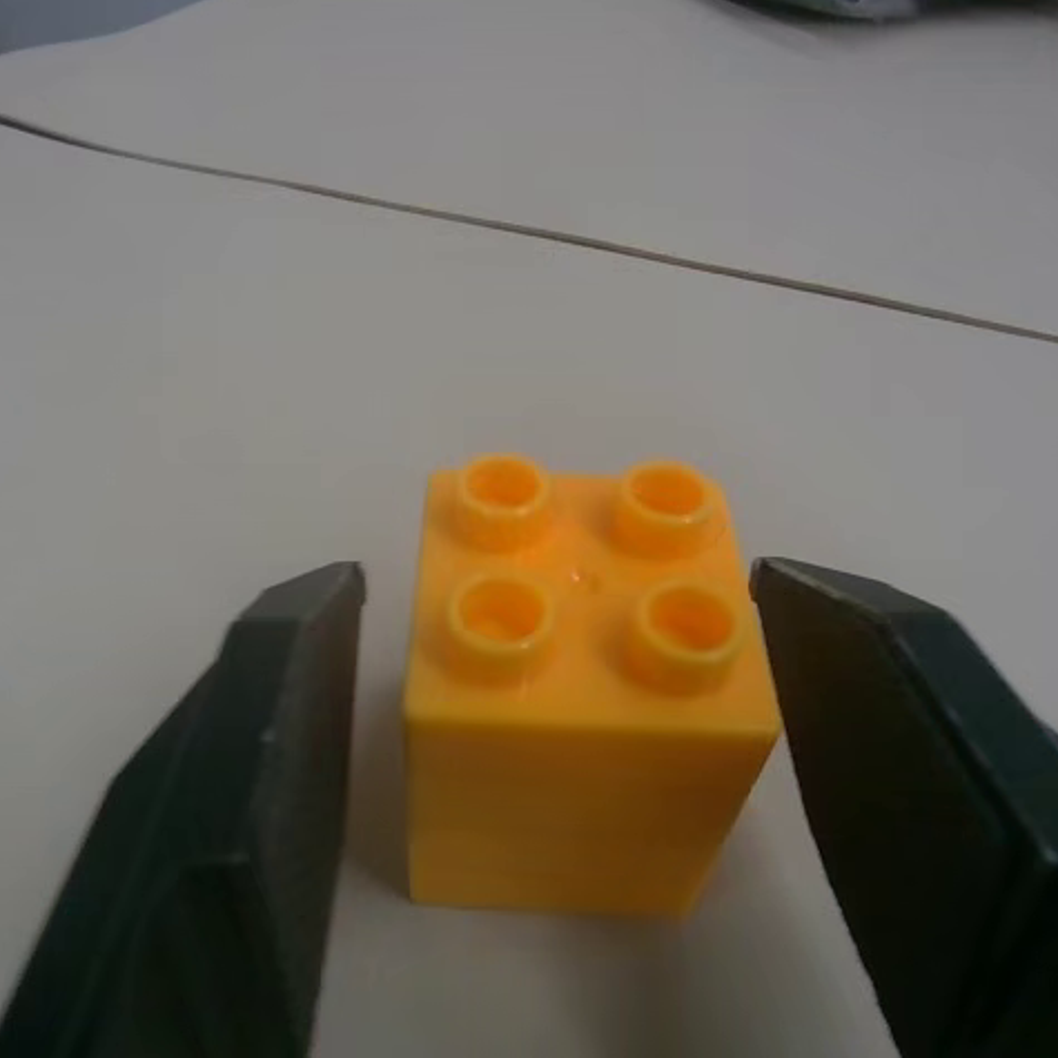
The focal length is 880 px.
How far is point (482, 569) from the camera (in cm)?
8.6
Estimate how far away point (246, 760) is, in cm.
6.5
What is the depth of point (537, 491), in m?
0.092
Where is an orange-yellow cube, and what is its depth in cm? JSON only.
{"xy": [593, 718], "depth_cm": 7.6}
